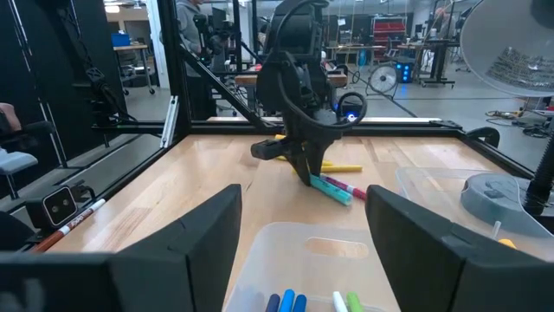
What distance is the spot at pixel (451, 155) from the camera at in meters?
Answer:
Roughly 0.60 m.
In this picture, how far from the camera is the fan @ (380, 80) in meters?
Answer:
Roughly 3.66 m.
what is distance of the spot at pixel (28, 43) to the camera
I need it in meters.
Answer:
Roughly 1.84 m.
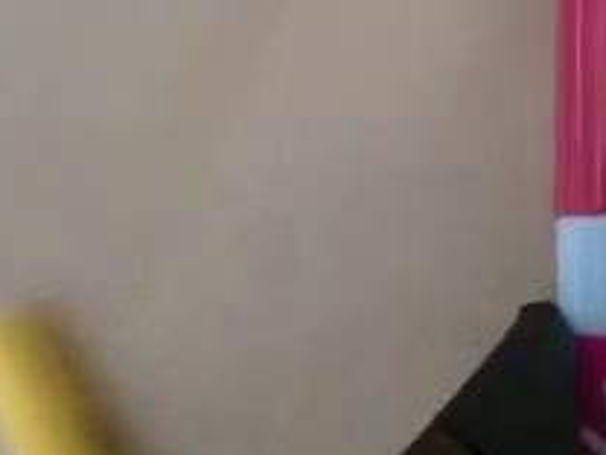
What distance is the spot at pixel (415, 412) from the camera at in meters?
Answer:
Roughly 0.12 m.
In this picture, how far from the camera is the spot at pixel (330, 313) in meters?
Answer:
Roughly 0.12 m.
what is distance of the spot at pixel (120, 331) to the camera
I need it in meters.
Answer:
Roughly 0.13 m.
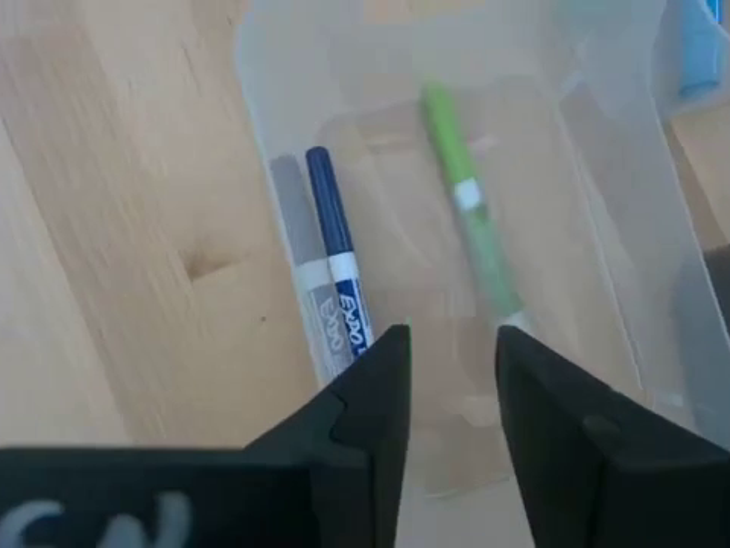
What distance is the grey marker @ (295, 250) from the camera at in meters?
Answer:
Roughly 0.23 m.
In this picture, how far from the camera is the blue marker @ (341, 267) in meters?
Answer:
Roughly 0.22 m.
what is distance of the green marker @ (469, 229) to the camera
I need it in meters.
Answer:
Roughly 0.23 m.
